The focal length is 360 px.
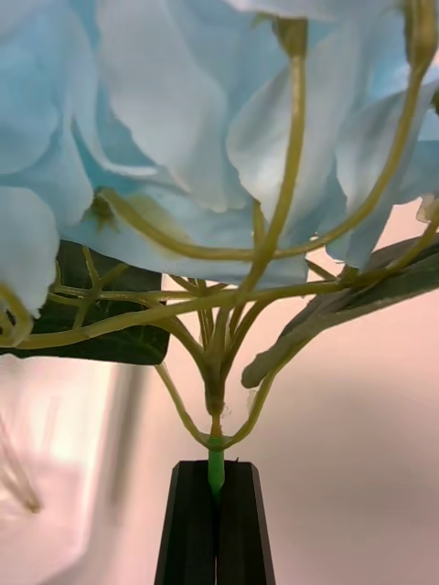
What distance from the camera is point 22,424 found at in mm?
350

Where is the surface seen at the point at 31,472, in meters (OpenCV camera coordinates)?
(-0.177, 0.171, 0.338)

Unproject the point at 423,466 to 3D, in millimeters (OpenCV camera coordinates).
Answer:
(164, 139, 282)

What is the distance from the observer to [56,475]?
1.092ft

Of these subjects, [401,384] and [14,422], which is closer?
[401,384]

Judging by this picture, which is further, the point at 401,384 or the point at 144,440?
the point at 144,440

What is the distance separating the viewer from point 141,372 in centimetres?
34.5

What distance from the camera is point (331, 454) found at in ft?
0.978

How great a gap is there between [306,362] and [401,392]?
0.080 metres

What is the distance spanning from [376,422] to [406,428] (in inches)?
0.91

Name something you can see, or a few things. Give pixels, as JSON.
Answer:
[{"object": "blue flower", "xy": [182, 120]}]

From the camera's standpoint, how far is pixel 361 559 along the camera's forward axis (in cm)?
28.0

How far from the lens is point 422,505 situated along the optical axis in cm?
27.8

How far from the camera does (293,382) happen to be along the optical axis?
315 mm

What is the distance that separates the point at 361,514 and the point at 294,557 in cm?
6.6

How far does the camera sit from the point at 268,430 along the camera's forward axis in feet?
1.024
